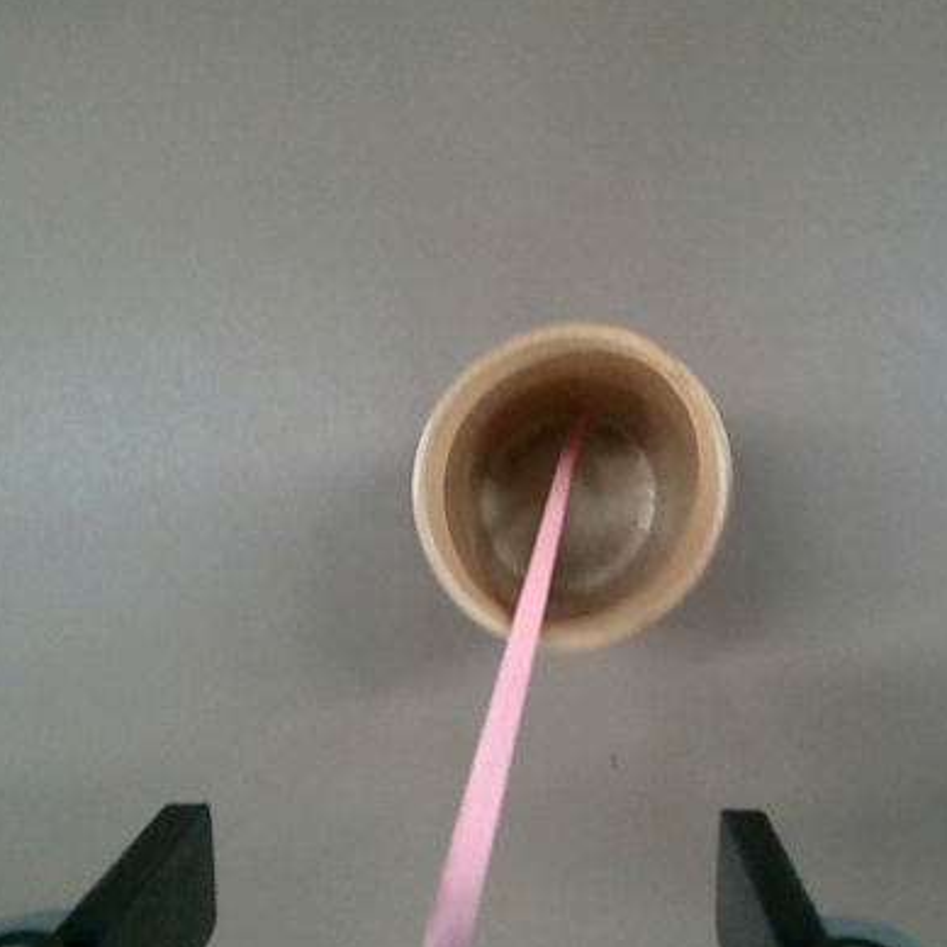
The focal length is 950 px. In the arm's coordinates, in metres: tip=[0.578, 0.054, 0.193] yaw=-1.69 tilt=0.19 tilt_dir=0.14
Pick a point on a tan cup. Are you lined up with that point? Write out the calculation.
Tan cup: pixel (473, 424)
Where the gripper would land: (479, 826)
Error right in the picture ≈ -0.012 m
Error up in the picture ≈ 0.089 m
Picture right, in the arm's axes = (cos(yaw), sin(yaw)) = (cos(-1.69), sin(-1.69)) = (-0.119, -0.993)
Picture up, in the arm's axes = (-sin(yaw), cos(yaw)) = (0.993, -0.119)
Move = error right × picture right + error up × picture up = -0.012 × (-0.119, -0.993) + 0.089 × (0.993, -0.119) = (0.090, 0.001) m
New position = tip + move = (0.578, 0.054) + (0.090, 0.001) = (0.668, 0.055) m
Length of the move = √(0.090² + 0.001²) = 0.090 m
Lined up (within 0.02 m)? 0.090 ≥ 0.02, so no
